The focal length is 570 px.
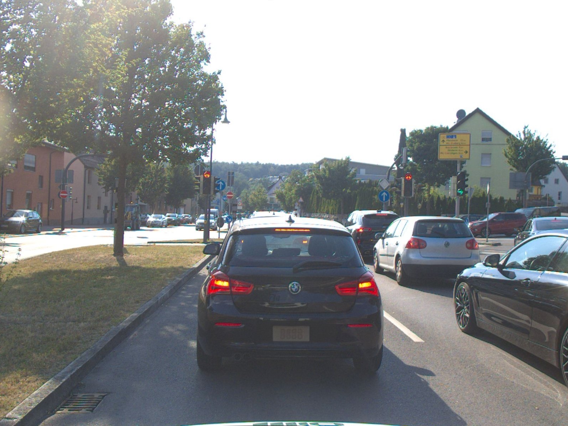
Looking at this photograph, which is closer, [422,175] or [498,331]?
[498,331]

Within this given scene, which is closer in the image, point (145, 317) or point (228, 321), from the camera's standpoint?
point (228, 321)

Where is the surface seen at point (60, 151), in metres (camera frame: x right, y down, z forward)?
(-7.11, -1.88, 18.06)

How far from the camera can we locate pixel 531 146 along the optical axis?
2270 inches

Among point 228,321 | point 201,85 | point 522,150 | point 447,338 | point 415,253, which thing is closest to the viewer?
point 228,321

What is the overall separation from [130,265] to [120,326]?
823cm

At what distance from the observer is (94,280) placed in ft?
38.2

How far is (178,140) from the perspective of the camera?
15.9 metres

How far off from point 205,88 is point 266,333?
495 inches

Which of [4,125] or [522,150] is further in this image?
[522,150]

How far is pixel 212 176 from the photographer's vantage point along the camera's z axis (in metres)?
28.8

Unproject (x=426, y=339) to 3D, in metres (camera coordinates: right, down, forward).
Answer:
(1.74, 1.48, 7.08)

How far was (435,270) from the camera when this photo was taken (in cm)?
1204

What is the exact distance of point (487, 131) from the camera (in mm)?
69841

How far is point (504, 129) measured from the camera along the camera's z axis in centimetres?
6916

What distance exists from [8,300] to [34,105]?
3.33 m

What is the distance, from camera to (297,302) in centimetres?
486

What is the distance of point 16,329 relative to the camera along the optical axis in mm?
6490

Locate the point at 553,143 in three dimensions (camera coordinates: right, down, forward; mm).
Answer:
(27386, -6787, 59114)

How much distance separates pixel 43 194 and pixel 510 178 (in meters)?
43.5

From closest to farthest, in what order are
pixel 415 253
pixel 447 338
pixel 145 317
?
1. pixel 447 338
2. pixel 145 317
3. pixel 415 253

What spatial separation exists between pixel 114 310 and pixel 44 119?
8.75 ft

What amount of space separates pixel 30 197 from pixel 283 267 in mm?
48479
